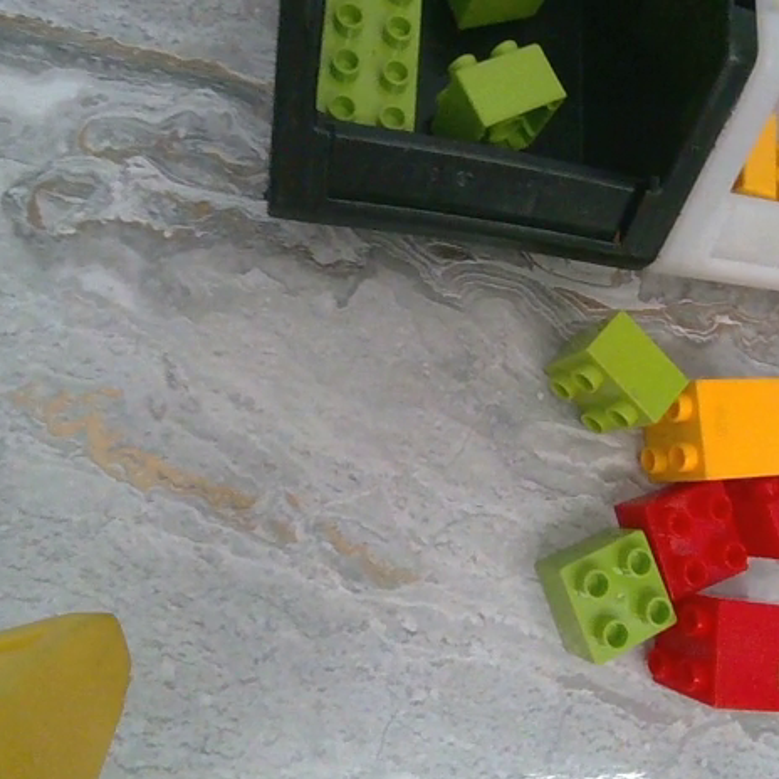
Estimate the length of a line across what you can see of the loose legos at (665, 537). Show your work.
True span: about 9.1 cm
Endpoints: (622, 653), (724, 379)
Span in the image = sqrt((724 - 622)^2 + (653 - 379)^2) = 292 px
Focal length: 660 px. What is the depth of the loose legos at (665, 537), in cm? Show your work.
Distance from the camera = focal length * true span / span in the image = 660 * 9.1 / 292 = 20.6 cm
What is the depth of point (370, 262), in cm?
21.5
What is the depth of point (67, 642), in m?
0.080
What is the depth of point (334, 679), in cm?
19.4
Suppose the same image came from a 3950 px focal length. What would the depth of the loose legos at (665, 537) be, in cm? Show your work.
Distance from the camera = focal length * true span / span in the image = 3950 * 9.1 / 292 = 123.1 cm
